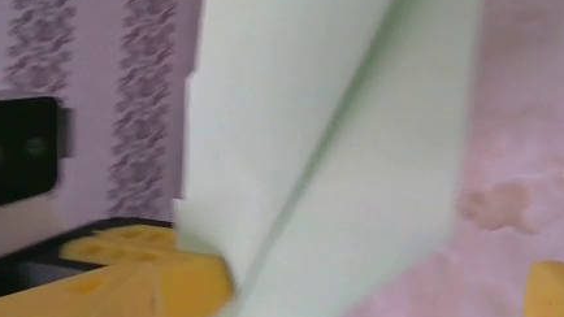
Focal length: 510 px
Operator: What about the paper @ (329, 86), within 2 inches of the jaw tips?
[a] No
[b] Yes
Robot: [a]
